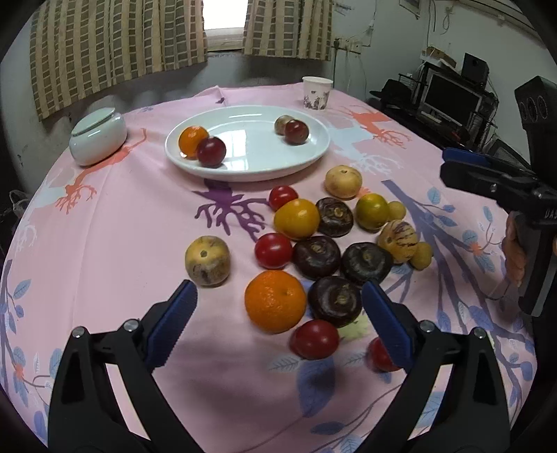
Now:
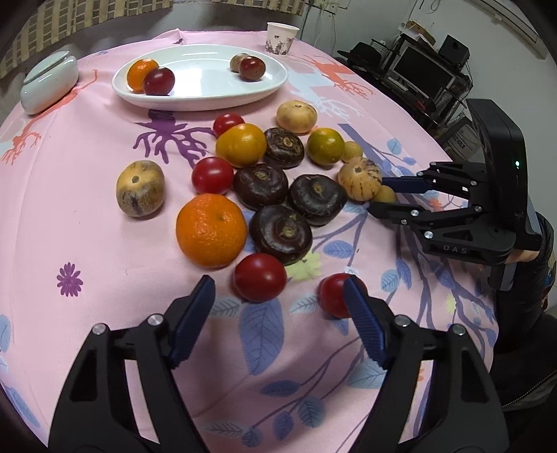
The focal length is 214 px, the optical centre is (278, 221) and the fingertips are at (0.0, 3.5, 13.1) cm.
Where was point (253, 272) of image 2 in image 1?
[311, 335]
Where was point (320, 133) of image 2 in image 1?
[366, 200]
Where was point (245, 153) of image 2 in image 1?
[301, 228]
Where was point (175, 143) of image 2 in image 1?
[235, 215]
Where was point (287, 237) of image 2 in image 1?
[340, 304]
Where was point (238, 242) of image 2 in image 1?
[299, 312]
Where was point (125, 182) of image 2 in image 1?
[194, 256]
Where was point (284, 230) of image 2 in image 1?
[339, 299]
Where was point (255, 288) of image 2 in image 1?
[312, 348]
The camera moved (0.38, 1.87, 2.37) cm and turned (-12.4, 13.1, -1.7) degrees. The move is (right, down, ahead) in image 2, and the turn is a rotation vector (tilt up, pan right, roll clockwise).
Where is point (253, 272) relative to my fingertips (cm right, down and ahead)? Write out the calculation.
In image 1: (311, 335)
Lens distortion: too large to triangulate
Depth by eye ≈ 11.4 cm
Right of the camera = (x − centre x) × depth ÷ focal length = (253 − 278) × 11.4 ÷ 214 = -1.3 cm
Down from the camera = (y − centre y) × depth ÷ focal length = (272 − 221) × 11.4 ÷ 214 = 2.7 cm
Offset = (right, down, depth) − fingertips = (-1.3, 2.7, 11.4) − (0.0, 3.5, 13.1) = (-1.3, -0.8, -1.7) cm
Between the fingers? maybe
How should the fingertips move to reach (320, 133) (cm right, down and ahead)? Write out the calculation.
In image 1: (366, 200)
Lens distortion: too large to triangulate
Depth by eye ≈ 19.1 cm
Right of the camera ≈ 4.0 cm
Down from the camera ≈ -8.4 cm
Offset = (right, down, depth) − fingertips = (4.0, -8.4, 19.1) − (0.0, 3.5, 13.1) = (4.0, -11.9, 6.0) cm
Between the fingers? no
